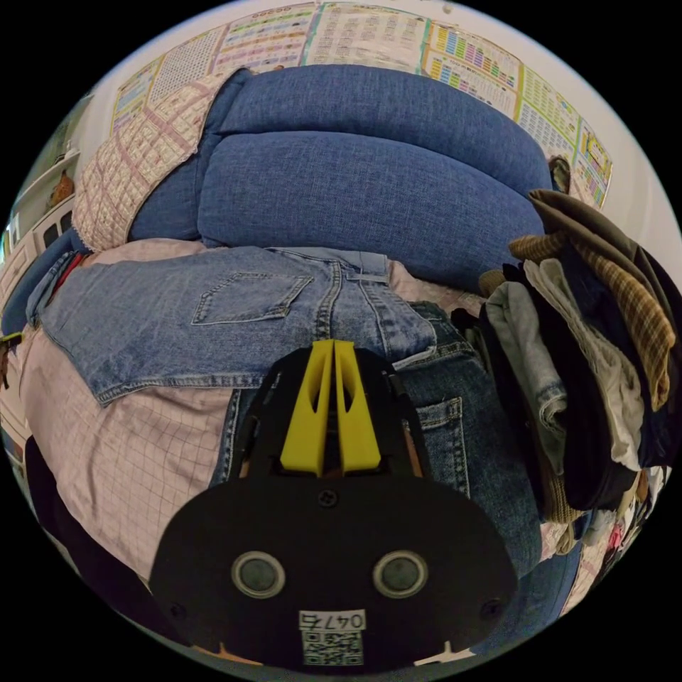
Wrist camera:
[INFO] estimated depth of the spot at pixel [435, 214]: 26.8 inches
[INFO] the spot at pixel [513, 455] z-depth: 11.2 inches
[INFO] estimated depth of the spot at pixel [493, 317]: 18.8 inches
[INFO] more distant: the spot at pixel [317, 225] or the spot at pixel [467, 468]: The spot at pixel [317, 225]
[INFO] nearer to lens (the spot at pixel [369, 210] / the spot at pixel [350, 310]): The spot at pixel [350, 310]
